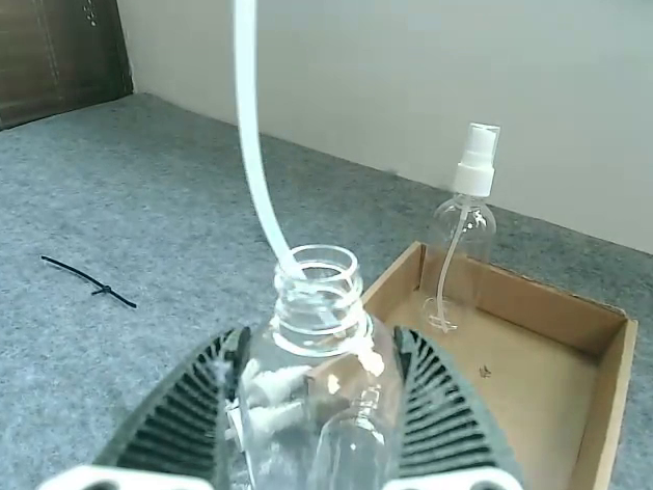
estimated depth of the spot at pixel 493,209 (centimeters): 48.1
estimated depth of the spot at pixel 633,139 (centimeters): 38.8
estimated depth of the spot at pixel 89,110 (centimeters): 67.4
estimated depth of the spot at pixel 532,450 (centimeters): 26.1
estimated depth of the spot at pixel 252,348 (centimeters): 11.1
estimated depth of the spot at pixel 203,416 (centimeters): 9.3
distance camera to the spot at pixel 364,442 (centimeters): 10.3
